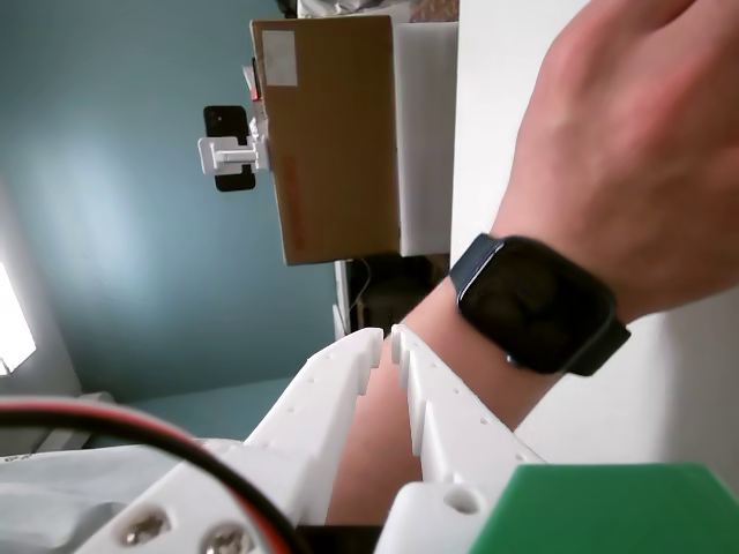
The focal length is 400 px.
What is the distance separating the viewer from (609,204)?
0.437ft

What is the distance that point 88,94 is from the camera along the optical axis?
301.1 centimetres

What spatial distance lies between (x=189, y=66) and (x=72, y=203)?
1.472m

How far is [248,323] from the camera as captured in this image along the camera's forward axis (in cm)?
394.8

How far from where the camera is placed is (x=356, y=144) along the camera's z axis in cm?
93.2

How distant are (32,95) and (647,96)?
13.442ft

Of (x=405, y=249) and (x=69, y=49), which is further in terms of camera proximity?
(x=69, y=49)

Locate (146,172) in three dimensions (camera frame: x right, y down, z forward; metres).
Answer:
(-1.784, -0.888, 3.249)

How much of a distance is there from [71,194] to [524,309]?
157.82 inches

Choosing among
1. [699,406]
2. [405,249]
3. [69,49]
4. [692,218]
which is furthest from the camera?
[69,49]

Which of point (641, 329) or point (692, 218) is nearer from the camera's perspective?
point (692, 218)

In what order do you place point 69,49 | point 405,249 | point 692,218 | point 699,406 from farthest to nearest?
point 69,49, point 405,249, point 699,406, point 692,218

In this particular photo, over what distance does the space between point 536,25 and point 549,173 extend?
189mm

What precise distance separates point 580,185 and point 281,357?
4217mm

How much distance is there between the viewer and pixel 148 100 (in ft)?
10.099

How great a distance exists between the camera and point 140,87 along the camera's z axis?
3.039 metres

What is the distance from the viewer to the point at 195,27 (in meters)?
2.953

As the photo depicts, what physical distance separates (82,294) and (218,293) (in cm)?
115.7

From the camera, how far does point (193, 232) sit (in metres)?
3.483

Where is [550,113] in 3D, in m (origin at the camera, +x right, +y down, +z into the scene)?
(0.064, -0.059, 0.140)

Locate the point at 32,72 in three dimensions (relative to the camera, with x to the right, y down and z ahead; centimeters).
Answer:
(-248.3, -156.5, 291.9)

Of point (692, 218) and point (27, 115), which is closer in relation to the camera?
point (692, 218)

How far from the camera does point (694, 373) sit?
0.181m
